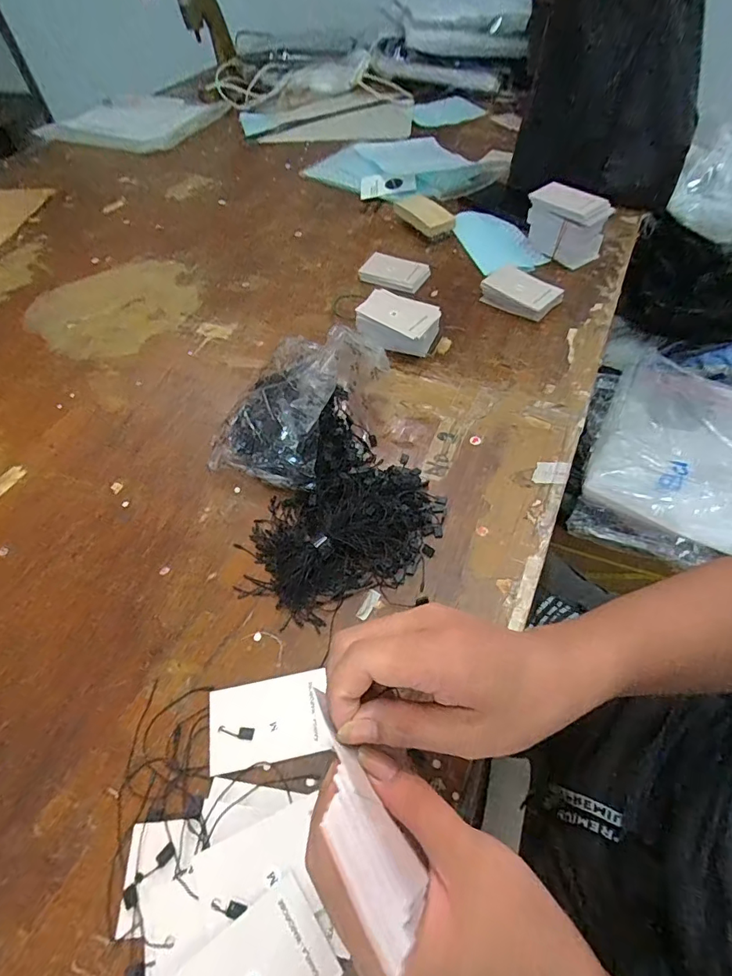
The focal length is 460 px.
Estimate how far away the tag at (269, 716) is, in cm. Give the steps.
Edge pixels: (209, 751), (325, 726)
Physical size ≈ 7.9 cm
Size in the image = √((325 - 209)² + (751 - 726)²) = 119 px
Distance from the camera = focal length × physical size / size in the image = 460 × 7.9 / 119 = 30.5 cm
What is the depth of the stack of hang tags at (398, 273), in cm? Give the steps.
Edge pixels: (361, 266), (426, 281)
Physical size ≈ 9.0 cm
Size in the image = √((426 - 361)² + (281 - 266)²) = 67 px
Distance from the camera = focal length × physical size / size in the image = 460 × 9.0 / 67 = 61.8 cm
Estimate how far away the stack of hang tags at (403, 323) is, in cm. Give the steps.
Edge pixels: (355, 309), (437, 336)
Physical size ≈ 9.8 cm
Size in the image = √((437 - 355)² + (336 - 309)²) = 86 px
Distance from the camera = focal length × physical size / size in the image = 460 × 9.8 / 86 = 52.4 cm
